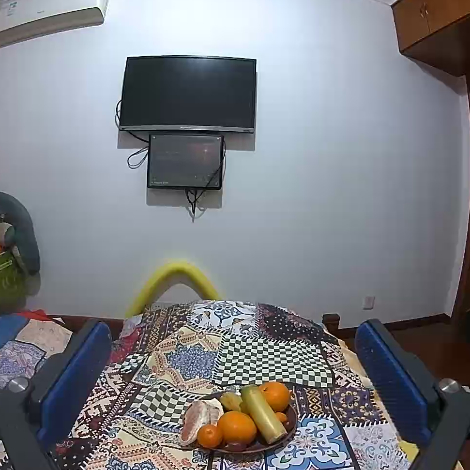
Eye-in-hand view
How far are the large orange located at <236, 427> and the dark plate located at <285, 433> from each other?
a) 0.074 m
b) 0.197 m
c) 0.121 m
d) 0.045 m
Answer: a) 0.074 m
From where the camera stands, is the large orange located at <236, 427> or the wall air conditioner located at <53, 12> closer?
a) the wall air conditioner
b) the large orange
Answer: b) the large orange
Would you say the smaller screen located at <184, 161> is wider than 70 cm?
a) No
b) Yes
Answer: a) No
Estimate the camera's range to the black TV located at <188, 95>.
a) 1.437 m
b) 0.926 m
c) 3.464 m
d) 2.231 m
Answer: a) 1.437 m
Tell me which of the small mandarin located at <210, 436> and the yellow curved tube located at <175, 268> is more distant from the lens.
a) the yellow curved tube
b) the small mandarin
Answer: a) the yellow curved tube
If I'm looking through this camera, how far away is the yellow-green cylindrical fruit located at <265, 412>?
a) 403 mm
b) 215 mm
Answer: a) 403 mm
